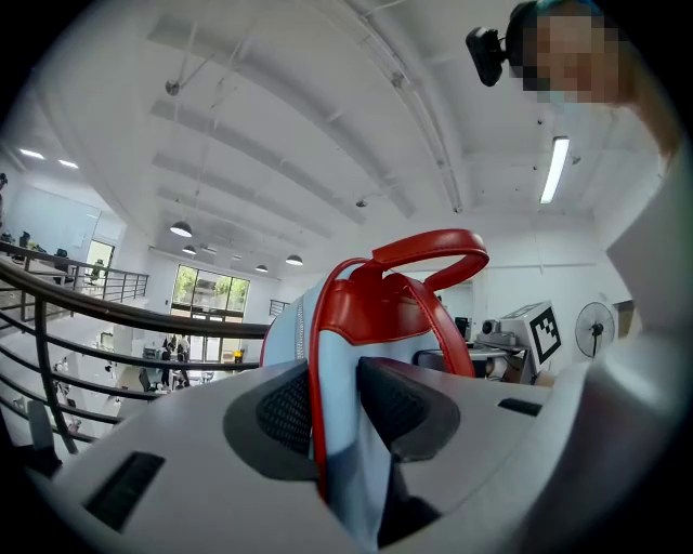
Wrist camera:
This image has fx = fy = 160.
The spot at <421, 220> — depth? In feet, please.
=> 6.3 ft
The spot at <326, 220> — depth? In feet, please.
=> 8.1 ft
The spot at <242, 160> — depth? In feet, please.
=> 4.4 ft
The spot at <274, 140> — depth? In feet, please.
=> 3.8 ft
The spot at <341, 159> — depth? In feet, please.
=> 4.4 ft
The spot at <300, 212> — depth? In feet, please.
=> 7.7 ft
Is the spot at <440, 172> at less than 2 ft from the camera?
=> Nope
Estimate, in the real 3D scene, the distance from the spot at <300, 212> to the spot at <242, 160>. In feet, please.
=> 3.6 ft
